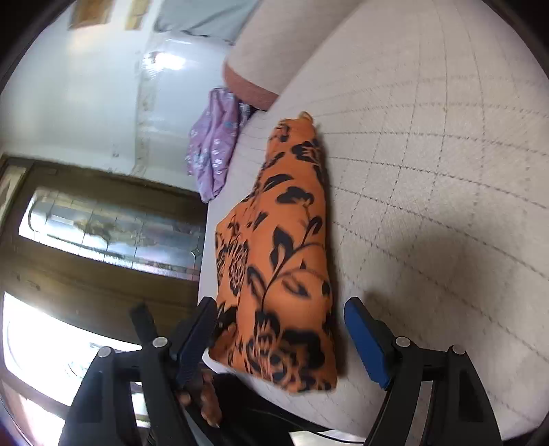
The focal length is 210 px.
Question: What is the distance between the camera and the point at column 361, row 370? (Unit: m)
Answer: 0.121 metres

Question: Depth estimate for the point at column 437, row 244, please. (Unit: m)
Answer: 0.096 metres

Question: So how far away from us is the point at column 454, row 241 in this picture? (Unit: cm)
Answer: 8.7 centimetres

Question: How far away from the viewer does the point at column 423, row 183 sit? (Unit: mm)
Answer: 109 millimetres

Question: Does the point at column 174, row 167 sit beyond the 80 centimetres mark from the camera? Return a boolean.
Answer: true

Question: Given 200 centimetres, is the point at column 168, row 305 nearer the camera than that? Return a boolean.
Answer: true

